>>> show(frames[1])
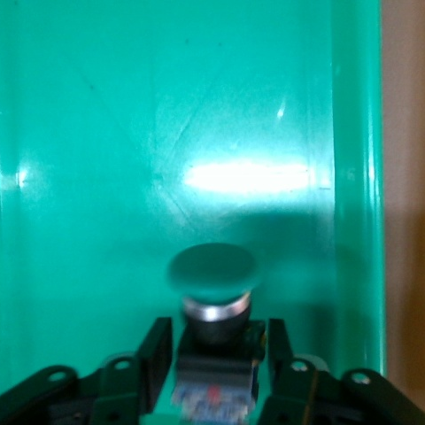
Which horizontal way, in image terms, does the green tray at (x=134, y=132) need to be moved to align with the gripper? right
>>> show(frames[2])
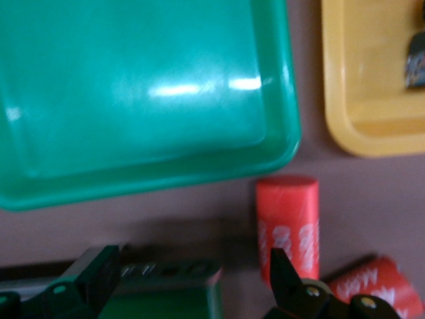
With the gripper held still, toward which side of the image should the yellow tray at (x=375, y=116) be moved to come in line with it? left
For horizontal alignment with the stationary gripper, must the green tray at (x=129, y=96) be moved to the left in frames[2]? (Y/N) N
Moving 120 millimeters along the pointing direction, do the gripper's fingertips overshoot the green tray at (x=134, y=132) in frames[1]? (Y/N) Y
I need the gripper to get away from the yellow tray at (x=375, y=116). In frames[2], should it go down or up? down
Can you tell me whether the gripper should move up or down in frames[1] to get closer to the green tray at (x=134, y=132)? up
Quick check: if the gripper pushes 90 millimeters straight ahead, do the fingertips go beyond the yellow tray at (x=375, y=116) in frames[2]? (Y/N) Y
